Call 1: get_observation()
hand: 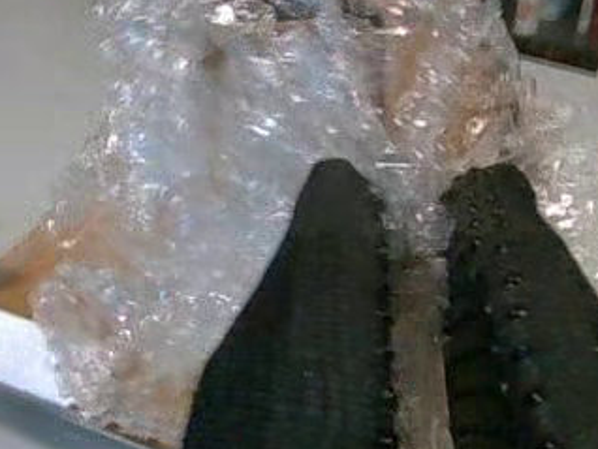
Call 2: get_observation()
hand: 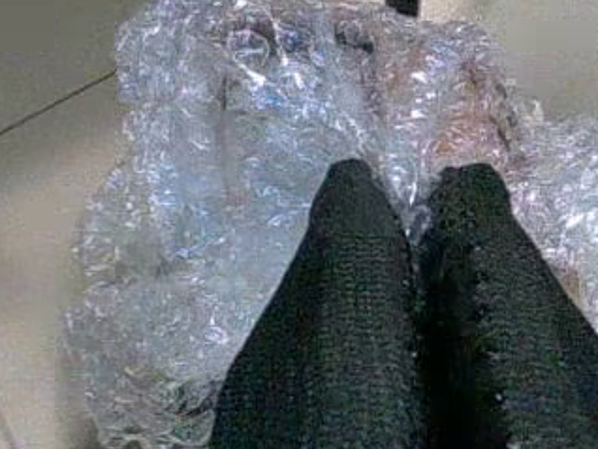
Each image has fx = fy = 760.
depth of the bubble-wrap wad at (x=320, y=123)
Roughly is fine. 11cm
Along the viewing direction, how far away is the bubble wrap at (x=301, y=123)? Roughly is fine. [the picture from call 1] 11cm
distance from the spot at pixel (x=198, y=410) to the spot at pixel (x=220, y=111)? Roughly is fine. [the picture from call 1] 6cm
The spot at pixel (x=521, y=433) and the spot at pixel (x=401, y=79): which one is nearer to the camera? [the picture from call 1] the spot at pixel (x=521, y=433)
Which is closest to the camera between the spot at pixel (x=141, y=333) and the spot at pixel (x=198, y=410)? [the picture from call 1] the spot at pixel (x=198, y=410)
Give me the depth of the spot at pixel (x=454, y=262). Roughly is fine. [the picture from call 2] 7cm
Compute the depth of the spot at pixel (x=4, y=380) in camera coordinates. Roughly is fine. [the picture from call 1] 25cm
